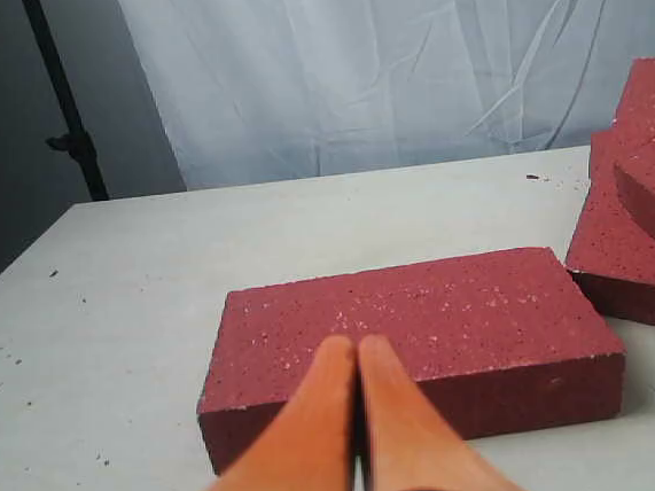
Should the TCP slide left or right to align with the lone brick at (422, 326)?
right

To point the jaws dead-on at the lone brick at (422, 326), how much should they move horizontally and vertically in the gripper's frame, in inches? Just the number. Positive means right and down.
[1.7, 4.2]

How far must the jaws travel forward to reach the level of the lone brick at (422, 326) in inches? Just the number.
8.1

